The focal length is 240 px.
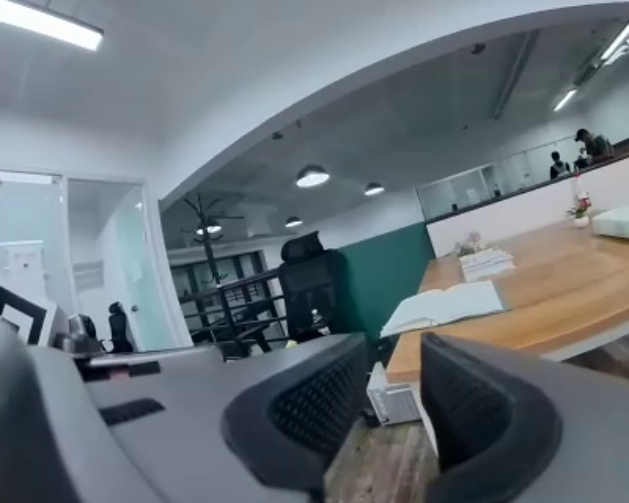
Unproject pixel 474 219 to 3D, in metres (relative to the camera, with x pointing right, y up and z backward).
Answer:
(0.827, 0.157, -1.045)

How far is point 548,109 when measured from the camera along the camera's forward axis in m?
2.919

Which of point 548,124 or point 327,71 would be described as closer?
point 327,71

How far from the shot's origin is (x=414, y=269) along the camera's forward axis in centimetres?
132.3

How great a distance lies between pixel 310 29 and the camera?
146.7 cm

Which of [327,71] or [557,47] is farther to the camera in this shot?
[557,47]

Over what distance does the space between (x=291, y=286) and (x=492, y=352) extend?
64.94 inches

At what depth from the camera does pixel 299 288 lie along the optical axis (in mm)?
1660

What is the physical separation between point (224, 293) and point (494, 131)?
559.6 centimetres

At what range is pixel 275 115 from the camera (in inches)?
68.58

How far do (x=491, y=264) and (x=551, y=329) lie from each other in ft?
1.315

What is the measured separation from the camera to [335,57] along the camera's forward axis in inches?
55.53

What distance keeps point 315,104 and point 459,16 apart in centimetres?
125.6

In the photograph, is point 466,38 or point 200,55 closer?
point 466,38

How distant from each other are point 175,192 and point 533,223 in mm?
3286

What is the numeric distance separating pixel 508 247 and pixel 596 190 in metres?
0.687

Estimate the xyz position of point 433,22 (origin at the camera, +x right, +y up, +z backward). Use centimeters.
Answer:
(67.9, 154.5, -101.9)

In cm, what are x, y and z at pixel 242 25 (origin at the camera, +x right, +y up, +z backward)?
(-83.6, 202.0, -171.9)

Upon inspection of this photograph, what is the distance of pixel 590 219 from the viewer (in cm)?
55.7

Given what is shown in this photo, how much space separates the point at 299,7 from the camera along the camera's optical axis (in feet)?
4.806

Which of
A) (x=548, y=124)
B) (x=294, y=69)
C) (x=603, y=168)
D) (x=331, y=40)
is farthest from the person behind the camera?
(x=548, y=124)

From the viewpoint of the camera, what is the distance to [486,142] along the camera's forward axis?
12.481 feet

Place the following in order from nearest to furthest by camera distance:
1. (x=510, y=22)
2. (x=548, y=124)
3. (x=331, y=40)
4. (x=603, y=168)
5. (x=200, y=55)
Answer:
(x=603, y=168) < (x=510, y=22) < (x=331, y=40) < (x=200, y=55) < (x=548, y=124)
